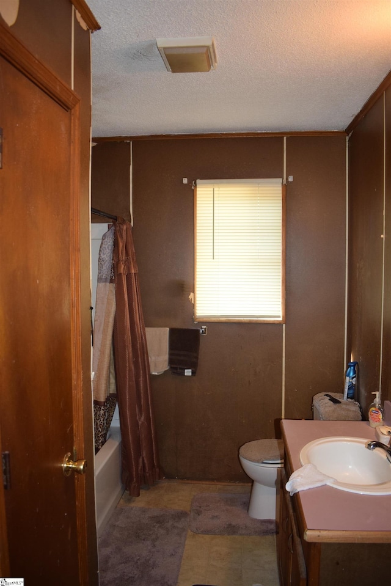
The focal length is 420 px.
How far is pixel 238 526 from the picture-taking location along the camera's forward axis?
2.74m

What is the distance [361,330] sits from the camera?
2.69 meters

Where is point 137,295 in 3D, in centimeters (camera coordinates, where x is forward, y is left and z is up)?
(304, 42, -2)

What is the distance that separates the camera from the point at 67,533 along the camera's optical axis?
1.51 metres

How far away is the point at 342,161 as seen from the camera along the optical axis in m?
3.02

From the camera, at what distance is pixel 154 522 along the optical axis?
2.77 m

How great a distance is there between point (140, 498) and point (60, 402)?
195 cm

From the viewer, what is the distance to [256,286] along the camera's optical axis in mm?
3125

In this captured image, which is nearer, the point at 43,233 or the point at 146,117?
the point at 43,233

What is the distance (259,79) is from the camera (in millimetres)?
2176

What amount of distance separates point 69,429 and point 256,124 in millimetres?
2323

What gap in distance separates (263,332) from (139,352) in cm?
93

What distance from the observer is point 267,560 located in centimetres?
243

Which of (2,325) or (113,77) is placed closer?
(2,325)

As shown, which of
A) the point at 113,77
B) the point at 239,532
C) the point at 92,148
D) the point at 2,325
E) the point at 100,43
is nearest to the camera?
the point at 2,325

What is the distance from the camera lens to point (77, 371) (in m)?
1.58

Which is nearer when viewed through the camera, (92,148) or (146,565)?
(146,565)

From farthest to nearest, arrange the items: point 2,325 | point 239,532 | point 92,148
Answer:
point 92,148 → point 239,532 → point 2,325

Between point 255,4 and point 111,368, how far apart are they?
2.41 meters

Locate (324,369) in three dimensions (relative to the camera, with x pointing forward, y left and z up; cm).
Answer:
(310, -96, -57)

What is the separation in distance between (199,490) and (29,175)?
2.72 metres

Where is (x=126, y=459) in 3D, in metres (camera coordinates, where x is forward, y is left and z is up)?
(3.06, 0.50, -1.22)

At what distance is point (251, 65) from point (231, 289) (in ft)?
5.12
